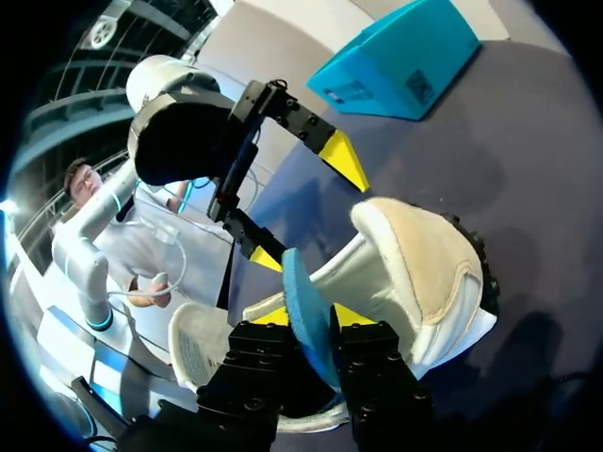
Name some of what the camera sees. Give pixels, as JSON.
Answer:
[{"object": "insole", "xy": [300, 287]}]

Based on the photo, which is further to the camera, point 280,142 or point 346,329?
point 280,142

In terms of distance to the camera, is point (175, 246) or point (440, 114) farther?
point (175, 246)

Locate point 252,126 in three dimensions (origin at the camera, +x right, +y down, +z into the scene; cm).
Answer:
(-4.6, -7.8, 12.8)

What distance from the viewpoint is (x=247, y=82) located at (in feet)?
4.192

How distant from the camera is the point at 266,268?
42.4 centimetres

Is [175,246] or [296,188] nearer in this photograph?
[296,188]

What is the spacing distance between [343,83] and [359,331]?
0.393 meters

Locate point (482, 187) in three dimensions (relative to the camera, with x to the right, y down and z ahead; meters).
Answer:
(0.155, -0.040, 0.130)

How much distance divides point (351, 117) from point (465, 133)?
0.339m

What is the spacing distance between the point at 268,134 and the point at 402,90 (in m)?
1.731

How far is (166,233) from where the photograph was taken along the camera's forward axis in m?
0.648

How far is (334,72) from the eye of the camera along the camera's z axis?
0.271 meters

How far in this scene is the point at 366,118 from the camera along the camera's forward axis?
375 mm

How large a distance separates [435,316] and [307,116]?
0.128 metres

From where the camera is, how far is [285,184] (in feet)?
1.968

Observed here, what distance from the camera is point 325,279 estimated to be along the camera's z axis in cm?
13.1

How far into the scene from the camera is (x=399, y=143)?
9.96 inches
